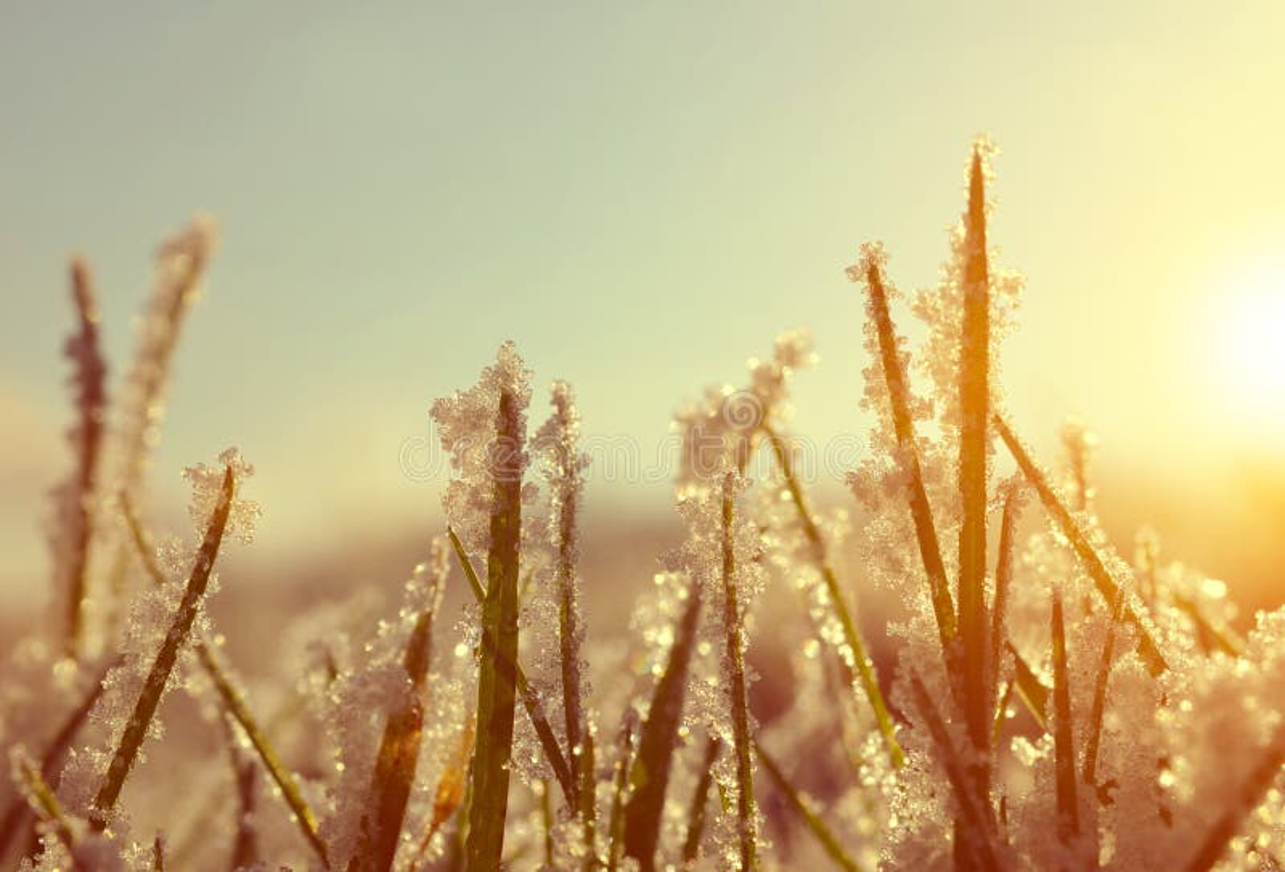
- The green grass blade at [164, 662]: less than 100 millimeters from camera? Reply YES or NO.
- NO
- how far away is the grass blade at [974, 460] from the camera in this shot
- 117 millimeters
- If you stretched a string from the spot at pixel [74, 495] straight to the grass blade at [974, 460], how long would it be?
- 66 millimeters
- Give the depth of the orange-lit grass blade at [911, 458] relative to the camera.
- 122 millimeters
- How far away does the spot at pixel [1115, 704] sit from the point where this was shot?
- 123 millimeters
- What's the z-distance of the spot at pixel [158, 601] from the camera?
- 131 millimeters
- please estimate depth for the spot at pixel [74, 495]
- 105 millimeters
